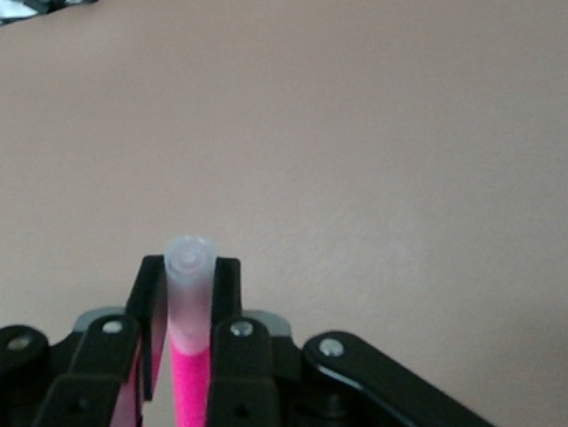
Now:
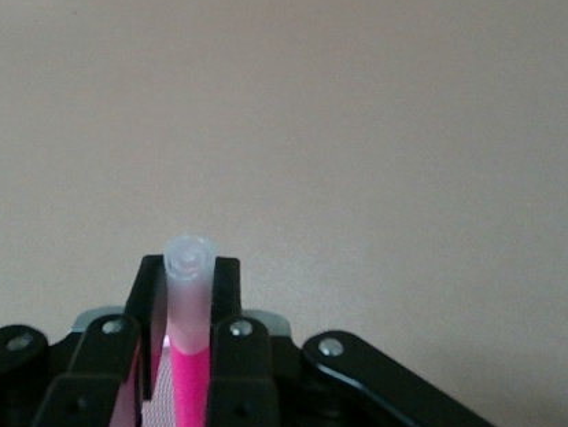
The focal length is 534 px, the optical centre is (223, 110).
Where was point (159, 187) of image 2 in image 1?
[232, 230]
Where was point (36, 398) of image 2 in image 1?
on the gripper
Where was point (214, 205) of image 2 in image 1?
[285, 246]
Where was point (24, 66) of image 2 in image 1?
[85, 116]
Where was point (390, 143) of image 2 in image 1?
[437, 187]
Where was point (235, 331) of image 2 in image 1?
on the gripper
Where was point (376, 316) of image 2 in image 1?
[439, 341]
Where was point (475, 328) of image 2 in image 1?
[524, 350]
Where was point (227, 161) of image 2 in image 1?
[291, 205]
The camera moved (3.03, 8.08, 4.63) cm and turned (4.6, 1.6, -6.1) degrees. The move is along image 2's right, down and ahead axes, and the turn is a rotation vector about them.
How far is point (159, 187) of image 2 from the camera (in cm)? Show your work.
Match in image 1: (232, 230)
Lens distortion: small
With the camera's turn undone = (232, 230) rotated by (-4.6, -1.6, 6.1) degrees = (202, 275)
Disparity in y = 275 - 187 = 88 px
Pixels from centre = 275 - 110 = 165 px
Depth = (focal length * move down - pixels from centre * move ahead) / disparity = (534 * 8.08 - 165 * 4.63) / 88 = (4314.72 - 763.95) / 88 = 3550.77 / 88 = 40.3 cm
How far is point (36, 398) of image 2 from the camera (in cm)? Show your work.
Match in image 1: it moves with the camera, so can't triangulate
Depth ~ 10.7 cm
